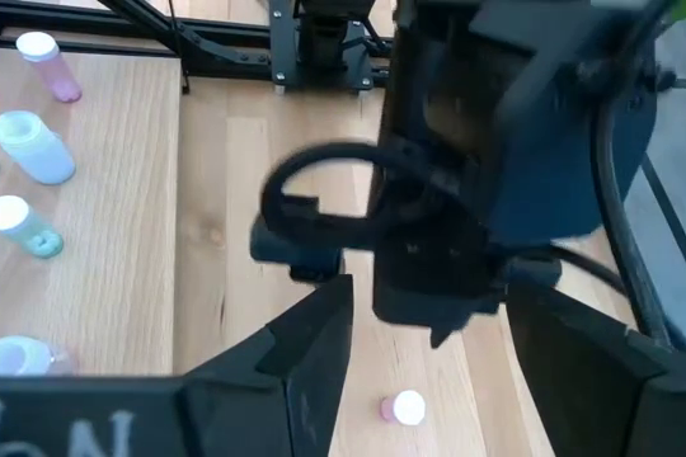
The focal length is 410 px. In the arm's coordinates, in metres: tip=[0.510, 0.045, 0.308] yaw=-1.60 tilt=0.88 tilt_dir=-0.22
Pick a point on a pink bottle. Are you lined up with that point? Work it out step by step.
Pink bottle: pixel (36, 43)
Going straight down, the gripper lands at: (331, 397)
Error right in the picture ≈ -0.278 m
Error up in the picture ≈ 0.264 m
Picture right, in the arm's axes = (cos(yaw), sin(yaw)) = (cos(-1.60), sin(-1.60)) = (-0.029, -1.000)
Picture up, in the arm's axes = (-sin(yaw), cos(yaw)) = (1.000, -0.029)
Move = error right × picture right + error up × picture up = -0.278 × (-0.029, -1.000) + 0.264 × (1.000, -0.029) = (0.272, 0.270) m
Target = tip + move = (0.510, 0.045) + (0.272, 0.270) = (0.782, 0.315) m
Distance to move = √(0.272² + 0.270²) = 0.383 m
Lined up (within 0.02 m)? 0.383 ≥ 0.02, so no
